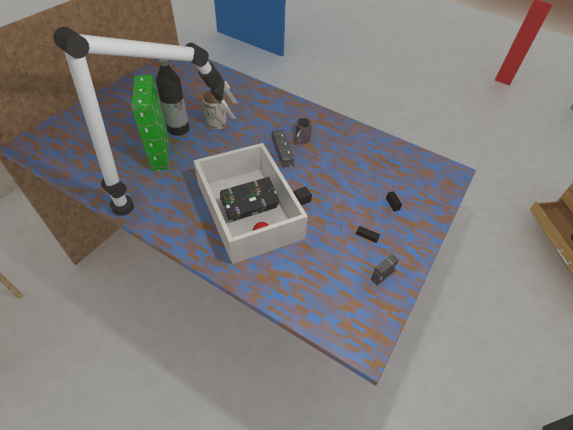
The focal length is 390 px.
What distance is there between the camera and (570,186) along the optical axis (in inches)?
91.65

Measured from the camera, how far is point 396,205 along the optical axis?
1.404 m

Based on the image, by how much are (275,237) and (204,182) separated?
30.8 cm

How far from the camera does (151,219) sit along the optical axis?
1.368 m

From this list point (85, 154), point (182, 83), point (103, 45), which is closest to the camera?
point (103, 45)

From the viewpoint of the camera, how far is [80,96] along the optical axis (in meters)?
1.054

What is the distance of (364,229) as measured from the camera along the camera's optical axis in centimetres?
134.6

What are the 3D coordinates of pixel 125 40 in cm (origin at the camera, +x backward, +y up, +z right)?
(-105.9, 46.1, -42.3)

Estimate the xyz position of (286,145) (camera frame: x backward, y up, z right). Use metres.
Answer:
(-1.577, 0.279, 0.003)

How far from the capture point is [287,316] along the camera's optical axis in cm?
115.7

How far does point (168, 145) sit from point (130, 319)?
3.122 feet

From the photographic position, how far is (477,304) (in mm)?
2117

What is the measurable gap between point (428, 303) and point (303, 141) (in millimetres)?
1159

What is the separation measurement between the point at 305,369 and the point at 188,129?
48.23 inches

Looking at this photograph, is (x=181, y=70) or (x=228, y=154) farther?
(x=181, y=70)

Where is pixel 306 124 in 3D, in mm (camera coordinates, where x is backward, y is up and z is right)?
(-1648, 381, 86)

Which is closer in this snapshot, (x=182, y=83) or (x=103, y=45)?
(x=103, y=45)

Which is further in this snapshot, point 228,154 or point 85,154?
point 85,154

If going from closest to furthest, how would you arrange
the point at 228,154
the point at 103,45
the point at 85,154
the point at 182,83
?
the point at 103,45, the point at 228,154, the point at 85,154, the point at 182,83

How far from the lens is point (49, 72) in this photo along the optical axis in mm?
1603

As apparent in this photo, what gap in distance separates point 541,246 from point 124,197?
2.393 m

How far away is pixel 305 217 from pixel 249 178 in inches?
14.14

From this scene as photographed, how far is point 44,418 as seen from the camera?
1721 mm
